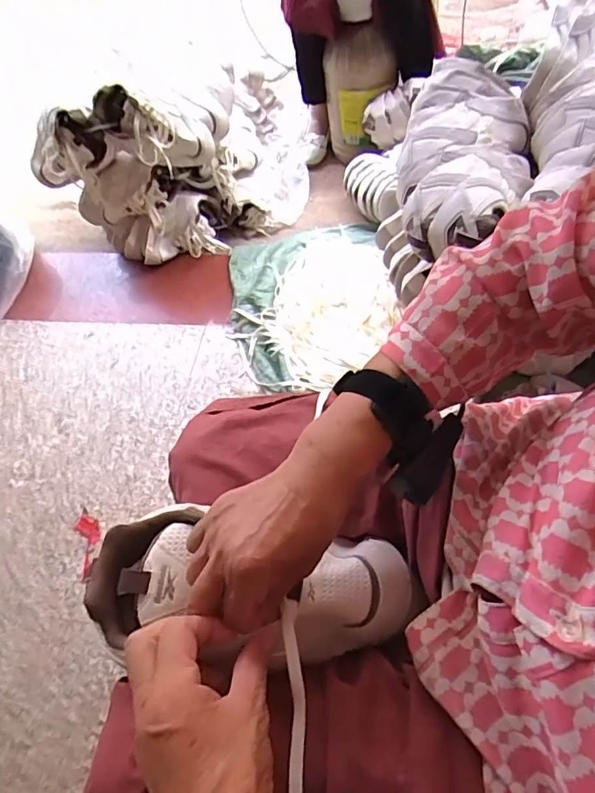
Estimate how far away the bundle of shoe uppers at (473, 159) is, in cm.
75.6
